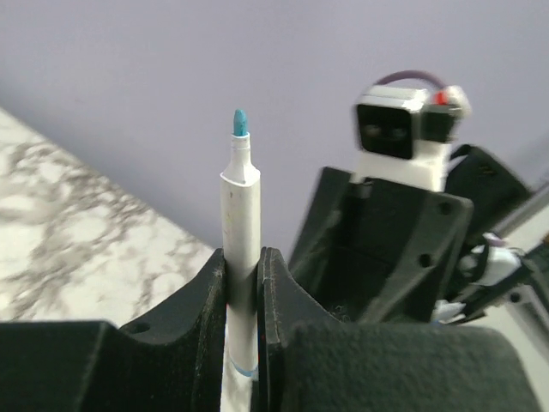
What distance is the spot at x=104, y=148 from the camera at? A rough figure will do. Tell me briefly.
Around 70 centimetres.
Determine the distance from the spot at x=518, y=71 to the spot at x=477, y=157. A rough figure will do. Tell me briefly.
Straight line: 47 centimetres.
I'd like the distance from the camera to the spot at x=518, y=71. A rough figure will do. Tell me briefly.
Roughly 63 centimetres.
